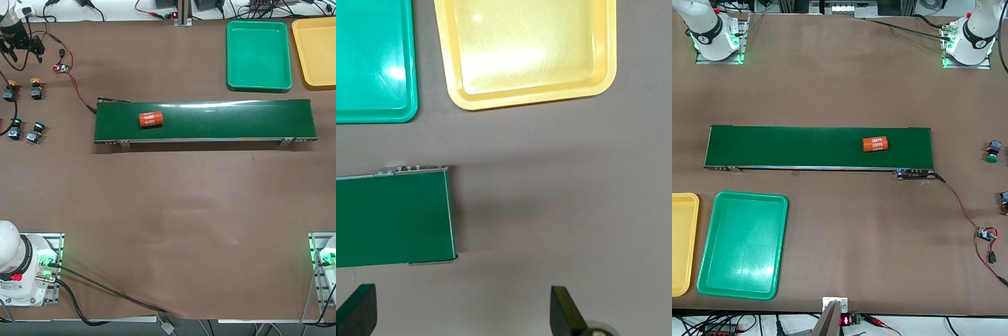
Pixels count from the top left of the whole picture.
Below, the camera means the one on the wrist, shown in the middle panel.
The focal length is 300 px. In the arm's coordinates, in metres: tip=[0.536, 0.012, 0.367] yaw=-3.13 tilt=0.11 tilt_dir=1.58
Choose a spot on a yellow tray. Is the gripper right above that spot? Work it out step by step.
Yellow tray: at (527, 45)
Spot straight below the gripper: (477, 172)
Error right in the image: about 0.083 m
Error up in the image: about 0.206 m
Image right, in the arm's axes = (cos(yaw), sin(yaw)) = (cos(-3.13), sin(-3.13)) = (-1.000, -0.012)
Image up, in the arm's axes = (-sin(yaw), cos(yaw)) = (0.012, -1.000)
Move = error right * image right + error up * image up = 0.083 * (-1.000, -0.012) + 0.206 * (0.012, -1.000) = (-0.081, -0.207) m
Goal = tip + move = (0.536, 0.012) + (-0.081, -0.207) = (0.455, -0.195) m
Distance to move = sqrt((-0.081)^2 + (-0.207)^2) = 0.222 m
Lined up (within 0.02 m)? 0.222 >= 0.02, so no
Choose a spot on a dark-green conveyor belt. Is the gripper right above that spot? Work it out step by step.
Dark-green conveyor belt: at (338, 222)
Spot straight below the gripper: (477, 172)
Error right in the image: about -0.223 m
Error up in the image: about -0.066 m
Image right, in the arm's axes = (cos(yaw), sin(yaw)) = (cos(-3.13), sin(-3.13)) = (-1.000, -0.012)
Image up, in the arm's axes = (-sin(yaw), cos(yaw)) = (0.012, -1.000)
Move = error right * image right + error up * image up = -0.223 * (-1.000, -0.012) + (-0.066) * (0.012, -1.000) = (0.222, 0.069) m
Goal = tip + move = (0.536, 0.012) + (0.222, 0.069) = (0.758, 0.081) m
Distance to move = sqrt(0.222^2 + 0.069^2) = 0.232 m
Lined up (within 0.02 m)? 0.232 >= 0.02, so no
